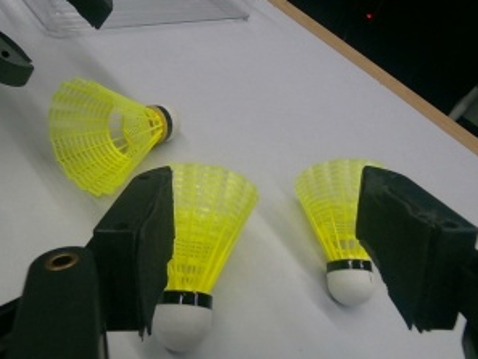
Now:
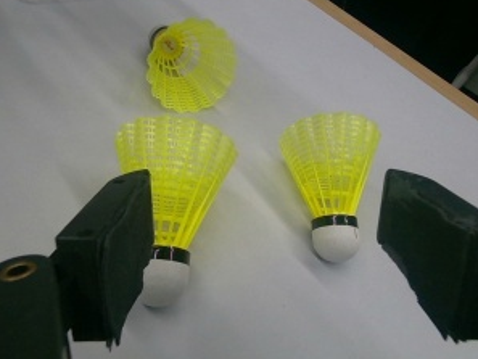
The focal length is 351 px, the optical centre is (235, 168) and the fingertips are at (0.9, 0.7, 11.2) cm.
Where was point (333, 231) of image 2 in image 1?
[349, 275]
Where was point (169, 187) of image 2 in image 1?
[196, 232]
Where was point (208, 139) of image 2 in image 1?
[233, 185]
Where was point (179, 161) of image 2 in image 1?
[206, 208]
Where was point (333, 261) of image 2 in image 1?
[348, 304]
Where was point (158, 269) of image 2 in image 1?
[183, 315]
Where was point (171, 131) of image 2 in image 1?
[199, 177]
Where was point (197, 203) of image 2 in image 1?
[220, 248]
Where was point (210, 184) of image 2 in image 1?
[233, 229]
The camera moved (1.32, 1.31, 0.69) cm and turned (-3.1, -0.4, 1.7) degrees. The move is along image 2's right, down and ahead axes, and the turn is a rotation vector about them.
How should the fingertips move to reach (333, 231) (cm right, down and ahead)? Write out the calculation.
Same point in image 1: (349, 275)
Lens distortion: small
Without the rotation = (349, 275) rotated by (3.1, 0.4, -1.7) degrees = (353, 251)
Disparity in x = 353 − 333 = 20 px
Pixels from centre = 353 − 235 = 118 px
Depth = (focal length × move right − pixels from centre × move ahead) ÷ disparity = (351 × 1.32 − 118 × 0.69) ÷ 20 = (463.32 − 81.42) ÷ 20 = 381.9 ÷ 20 = 19.1 cm
Right of the camera = (x − centre x) × depth ÷ focal length = (333 − 235) × 19.1 ÷ 351 = 5.3 cm
Down from the camera = (y − centre y) × depth ÷ focal length = (231 − 168) × 19.1 ÷ 351 = 3.4 cm
From the fingertips = (right, down, depth) − fingertips = (5.3, 3.4, 19.1) − (0.9, 0.7, 11.2) = (4.4, 2.7, 7.9) cm
Between the fingers? no
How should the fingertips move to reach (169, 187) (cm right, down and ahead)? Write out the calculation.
Same point in image 1: (196, 232)
Lens distortion: small
Without the rotation = (196, 232) rotated by (3.1, 0.4, -1.7) degrees = (200, 214)
Disparity in x = 200 − 169 = 31 px
Pixels from centre = 200 − 235 = -35 px
Depth = (focal length × move right − pixels from centre × move ahead) ÷ disparity = (351 × 1.32 − (-35) × 0.69) ÷ 31 = (463.32 − (-24.15)) ÷ 31 = 487.47 ÷ 31 = 15.7 cm
Right of the camera = (x − centre x) × depth ÷ focal length = (169 − 235) × 15.7 ÷ 351 = -3.0 cm
Down from the camera = (y − centre y) × depth ÷ focal length = (187 − 168) × 15.7 ÷ 351 = 0.8 cm
From the fingertips = (right, down, depth) − fingertips = (-3.0, 0.8, 15.7) − (0.9, 0.7, 11.2) = (-3.9, 0.1, 4.5) cm
Between the fingers? no
